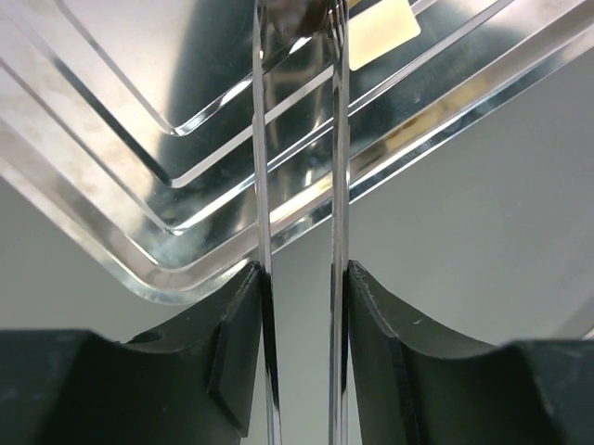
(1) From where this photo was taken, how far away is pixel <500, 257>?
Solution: ~24.4 centimetres.
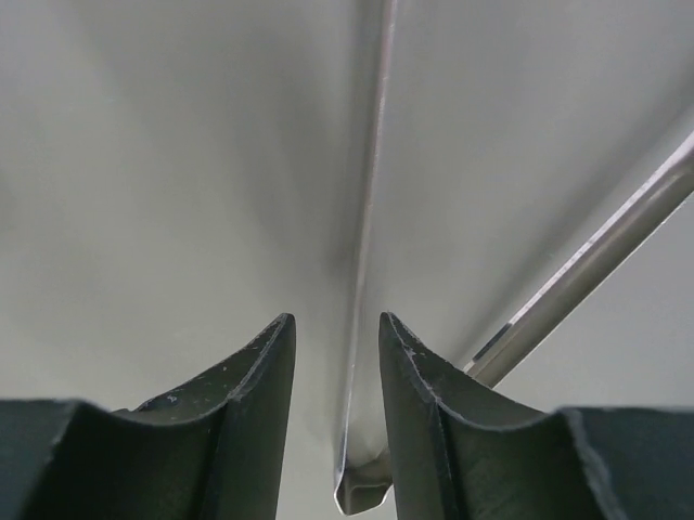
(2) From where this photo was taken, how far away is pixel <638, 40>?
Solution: ~13.6 centimetres.
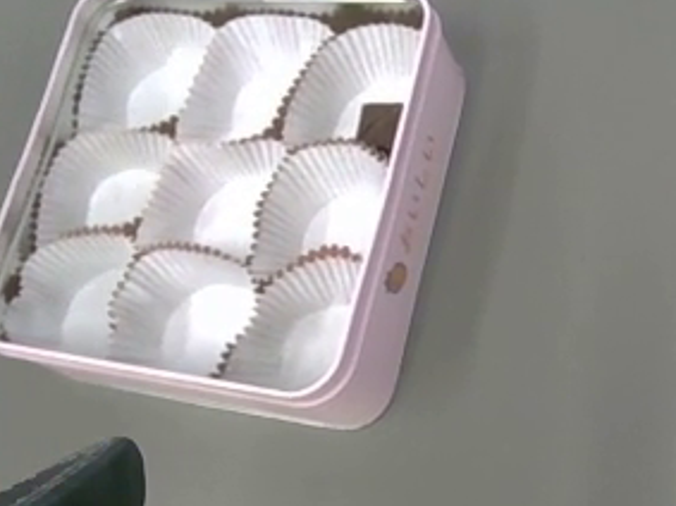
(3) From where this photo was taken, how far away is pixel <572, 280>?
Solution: ~37.8 centimetres.
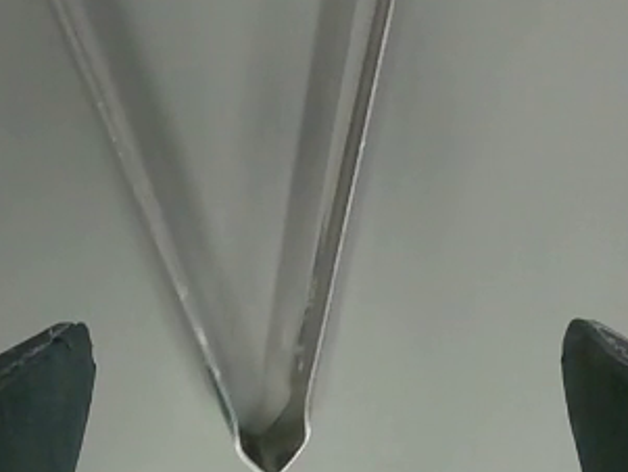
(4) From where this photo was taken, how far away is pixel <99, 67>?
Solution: ~22.9 centimetres.
